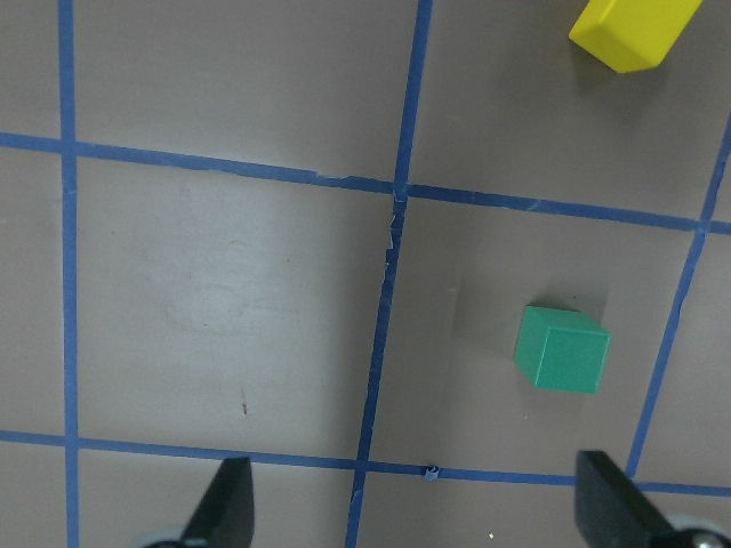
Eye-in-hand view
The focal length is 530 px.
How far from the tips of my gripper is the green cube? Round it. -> 26 centimetres
